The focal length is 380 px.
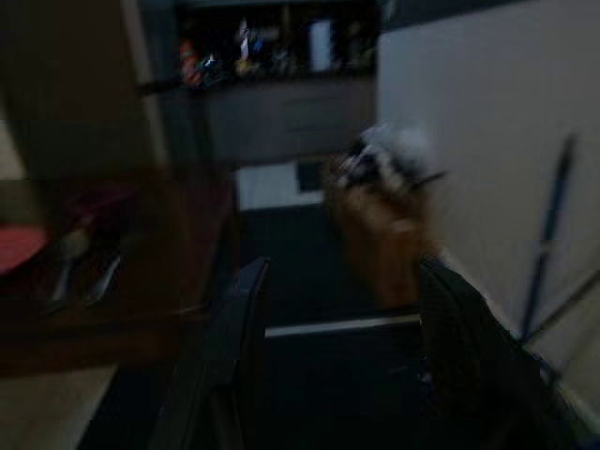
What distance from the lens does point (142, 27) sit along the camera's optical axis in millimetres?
1228

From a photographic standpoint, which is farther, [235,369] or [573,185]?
[573,185]

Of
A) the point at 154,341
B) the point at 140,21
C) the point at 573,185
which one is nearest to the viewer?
the point at 154,341

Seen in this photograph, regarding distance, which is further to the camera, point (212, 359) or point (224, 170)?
point (224, 170)

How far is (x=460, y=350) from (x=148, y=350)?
405mm

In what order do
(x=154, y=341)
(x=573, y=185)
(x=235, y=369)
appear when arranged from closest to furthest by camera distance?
(x=235, y=369)
(x=154, y=341)
(x=573, y=185)

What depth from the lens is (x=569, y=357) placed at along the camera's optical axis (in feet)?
2.978

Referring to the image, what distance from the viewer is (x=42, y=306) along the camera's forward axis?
16.47 inches

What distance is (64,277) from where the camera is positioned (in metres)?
0.471

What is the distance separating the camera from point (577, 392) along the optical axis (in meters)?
0.889

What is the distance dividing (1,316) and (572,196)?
3.424 feet

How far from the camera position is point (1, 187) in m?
0.909

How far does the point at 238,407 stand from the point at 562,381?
114.2cm

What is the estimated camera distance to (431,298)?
0.093m

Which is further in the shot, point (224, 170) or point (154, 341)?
point (224, 170)

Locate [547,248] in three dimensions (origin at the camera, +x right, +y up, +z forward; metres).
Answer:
(0.597, -0.071, 0.914)

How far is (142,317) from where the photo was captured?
391mm

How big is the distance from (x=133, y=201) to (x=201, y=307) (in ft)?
0.846

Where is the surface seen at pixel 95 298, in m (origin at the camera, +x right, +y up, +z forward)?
(-0.230, -0.089, 0.424)

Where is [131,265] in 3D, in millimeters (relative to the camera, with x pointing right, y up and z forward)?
(-217, -60, 489)

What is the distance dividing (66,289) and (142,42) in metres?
1.048

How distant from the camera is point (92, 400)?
1.077 meters

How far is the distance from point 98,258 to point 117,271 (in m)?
0.056
